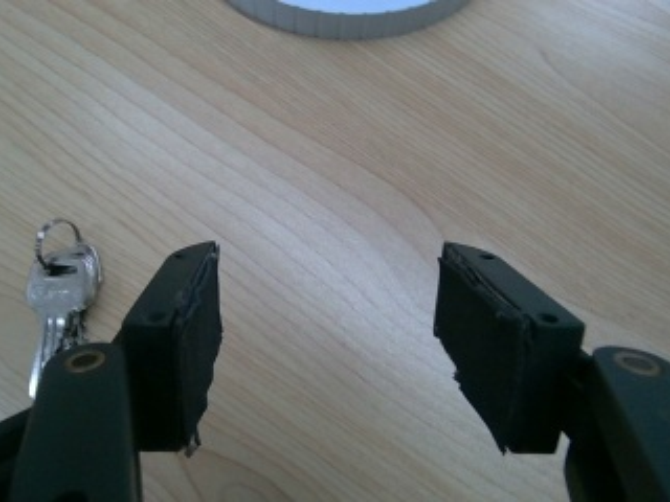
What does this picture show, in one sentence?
It shows an open gripper above a light wood-grain surface, with a bunch of keys on the left and part of a round grey object at the top.
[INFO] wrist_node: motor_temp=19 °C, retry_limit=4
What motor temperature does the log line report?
The log line reports a motor temperature of 19 °C.
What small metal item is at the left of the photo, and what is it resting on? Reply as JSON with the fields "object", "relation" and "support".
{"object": "bunch of keys", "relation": "on", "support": "wood-grain surface"}
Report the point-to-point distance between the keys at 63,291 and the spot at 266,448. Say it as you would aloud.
Ninety-five millimetres.
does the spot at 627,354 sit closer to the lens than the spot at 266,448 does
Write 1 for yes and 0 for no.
1
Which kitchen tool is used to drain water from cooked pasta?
A colander is used to drain water from cooked pasta.
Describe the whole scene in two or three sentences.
Two dark gripper jaws reach in from the bottom of the view over a light wood-grain surface, with nothing between them. A bunch of silvery keys on a ring lies at the left. At the top edge, part of a round grey object with a ridged rim and a pale inside can be seen.
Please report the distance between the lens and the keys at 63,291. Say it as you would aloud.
One hundred fifty-nine millimetres.
